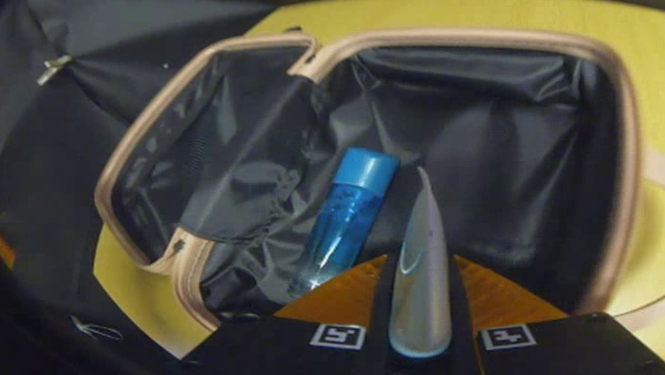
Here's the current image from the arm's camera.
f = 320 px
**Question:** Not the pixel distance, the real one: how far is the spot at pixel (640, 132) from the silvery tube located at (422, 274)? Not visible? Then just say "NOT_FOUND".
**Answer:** 12.7 centimetres

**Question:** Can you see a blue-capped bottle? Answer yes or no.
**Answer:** Yes

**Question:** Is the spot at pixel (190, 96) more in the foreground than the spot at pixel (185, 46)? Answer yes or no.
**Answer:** Yes

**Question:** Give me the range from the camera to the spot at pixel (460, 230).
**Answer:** 17.4 centimetres

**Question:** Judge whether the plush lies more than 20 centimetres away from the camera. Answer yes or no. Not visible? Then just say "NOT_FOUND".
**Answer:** NOT_FOUND

